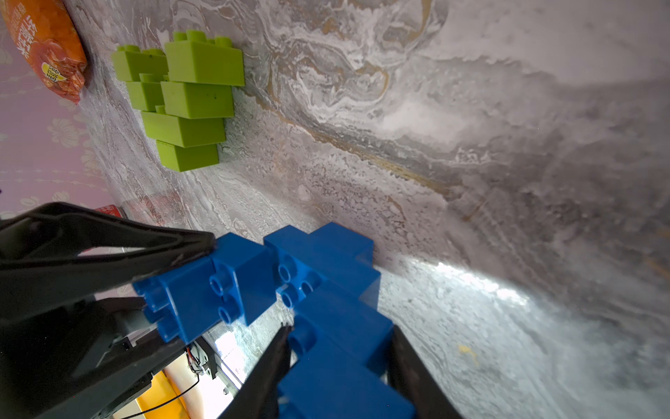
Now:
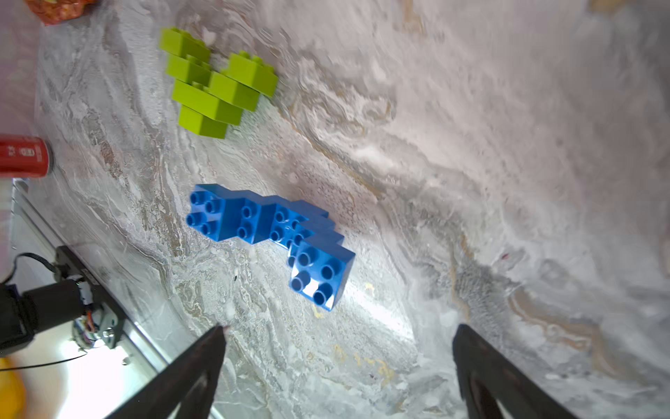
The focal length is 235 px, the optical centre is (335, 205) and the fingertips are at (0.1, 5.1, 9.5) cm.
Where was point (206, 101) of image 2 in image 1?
[170, 126]
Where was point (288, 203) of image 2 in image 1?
[302, 240]
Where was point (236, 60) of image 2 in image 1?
[170, 52]
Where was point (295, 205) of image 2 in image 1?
[313, 239]
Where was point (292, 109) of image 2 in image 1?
[272, 90]
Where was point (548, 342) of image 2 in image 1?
out of view
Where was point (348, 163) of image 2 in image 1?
[376, 148]
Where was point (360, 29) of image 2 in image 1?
out of view
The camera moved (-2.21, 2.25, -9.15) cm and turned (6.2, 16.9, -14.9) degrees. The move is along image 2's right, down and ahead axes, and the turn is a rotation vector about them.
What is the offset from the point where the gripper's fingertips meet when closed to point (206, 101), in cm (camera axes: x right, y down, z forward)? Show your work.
Match in image 1: (170, 126)
Lens distortion: small
Without the rotation = (170, 126) rotated by (-6.2, -16.9, 14.9) degrees = (82, 76)
Shift in x = 82 - 206 = -124 px
Pixels from centre = 82 - 335 = -253 px
Depth = (focal length * move right - pixels from centre * move ahead) / shift = (235 * (-2.21) - (-253) * (-9.15)) / (-124) = (-519.35 - 2314.95) / (-124) = -2834.3 / (-124) = 22.9 cm
Right of the camera: about -12.6 cm
Down from the camera: about -9.4 cm
From the fingertips = (right, down, depth) - fingertips = (-12.6, -9.4, 22.9) - (0.1, 5.1, 9.5) = (-12.7, -14.5, 13.4) cm
Would closing now pinch that exact spot? no
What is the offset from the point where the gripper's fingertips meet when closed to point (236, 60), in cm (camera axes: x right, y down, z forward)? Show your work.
Match in image 1: (170, 52)
Lens distortion: small
Without the rotation = (170, 52) rotated by (-6.2, -16.9, 14.9) degrees = (116, -1)
Shift in x = 116 - 236 = -120 px
Pixels from centre = 116 - 335 = -219 px
Depth = (focal length * move right - pixels from centre * move ahead) / shift = (235 * (-2.21) - (-219) * (-9.15)) / (-120) = (-519.35 - 2003.85) / (-120) = -2523.2 / (-120) = 21.0 cm
Right of the camera: about -8.8 cm
Down from the camera: about -12.0 cm
From the fingertips = (right, down, depth) - fingertips = (-8.8, -12.0, 21.0) - (0.1, 5.1, 9.5) = (-8.9, -17.1, 11.5) cm
Would closing now pinch that exact spot? no
